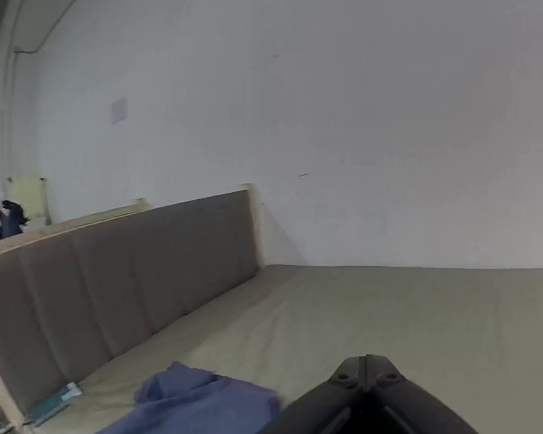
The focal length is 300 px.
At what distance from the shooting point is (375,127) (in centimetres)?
105.0

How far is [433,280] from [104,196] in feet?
7.71

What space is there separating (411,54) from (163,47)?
4.735ft

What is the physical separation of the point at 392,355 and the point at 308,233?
2.538 feet

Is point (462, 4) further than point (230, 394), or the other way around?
point (462, 4)

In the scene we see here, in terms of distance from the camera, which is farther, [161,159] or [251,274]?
[161,159]

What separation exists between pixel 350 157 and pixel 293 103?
34.8cm

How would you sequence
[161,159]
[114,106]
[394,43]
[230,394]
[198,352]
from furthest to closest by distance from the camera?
[114,106] → [161,159] → [394,43] → [198,352] → [230,394]

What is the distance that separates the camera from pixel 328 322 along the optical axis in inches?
29.85

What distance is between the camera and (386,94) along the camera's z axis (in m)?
1.00

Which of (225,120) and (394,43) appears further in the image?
(225,120)

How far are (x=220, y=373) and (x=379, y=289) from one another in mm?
567

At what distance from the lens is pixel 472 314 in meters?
0.62

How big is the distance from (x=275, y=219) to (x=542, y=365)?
45.45 inches

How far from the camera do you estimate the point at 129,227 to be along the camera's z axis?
0.84 m

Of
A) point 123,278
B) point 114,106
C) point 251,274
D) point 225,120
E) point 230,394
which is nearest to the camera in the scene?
point 230,394

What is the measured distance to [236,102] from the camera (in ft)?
4.52

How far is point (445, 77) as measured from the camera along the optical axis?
874 mm

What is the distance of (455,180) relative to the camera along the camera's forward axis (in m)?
0.92

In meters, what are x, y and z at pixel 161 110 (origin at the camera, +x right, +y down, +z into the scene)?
(-0.681, -0.622, 1.679)

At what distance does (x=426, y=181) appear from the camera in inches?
38.55

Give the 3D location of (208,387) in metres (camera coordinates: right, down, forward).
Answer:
(-0.152, 0.341, 0.554)

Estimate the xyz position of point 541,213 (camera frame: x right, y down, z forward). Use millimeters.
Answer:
(943, -32, 751)
